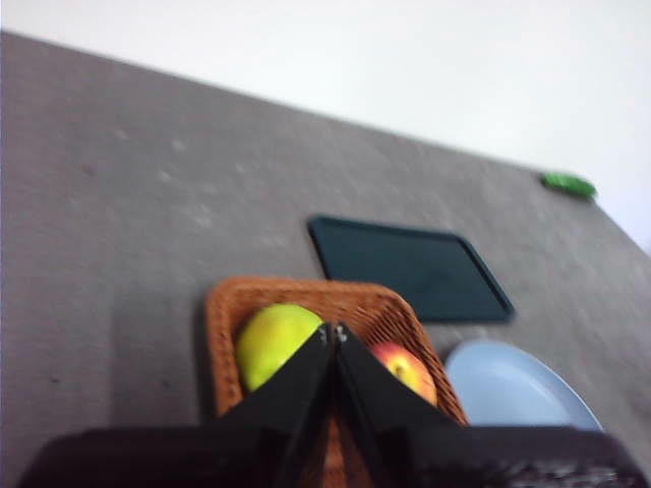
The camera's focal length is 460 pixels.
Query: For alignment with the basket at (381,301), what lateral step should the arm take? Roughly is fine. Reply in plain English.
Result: About 47 millimetres right, I think.
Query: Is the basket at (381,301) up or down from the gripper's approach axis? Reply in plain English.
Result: It's down in the gripper's frame.
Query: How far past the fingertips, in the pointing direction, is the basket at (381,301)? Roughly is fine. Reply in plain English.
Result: Something like 278 millimetres.
